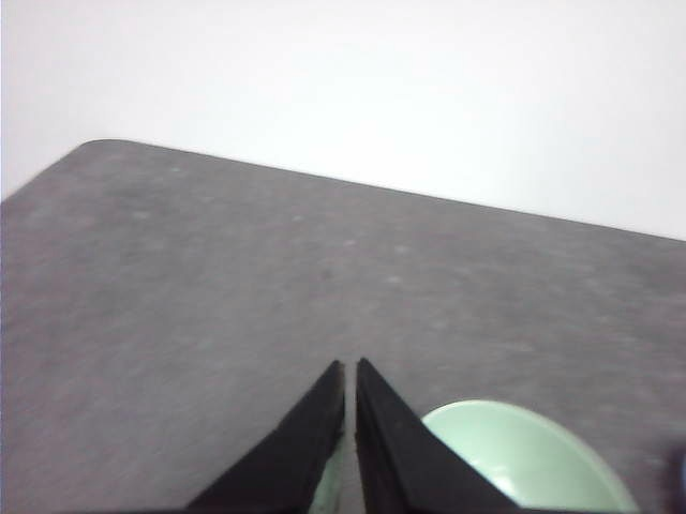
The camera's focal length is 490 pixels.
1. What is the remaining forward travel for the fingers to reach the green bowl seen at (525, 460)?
about 16.0 cm
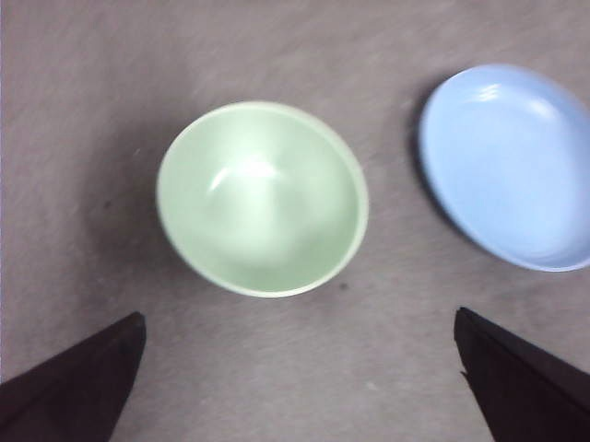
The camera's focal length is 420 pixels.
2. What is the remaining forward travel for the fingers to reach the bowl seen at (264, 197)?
about 21.9 cm
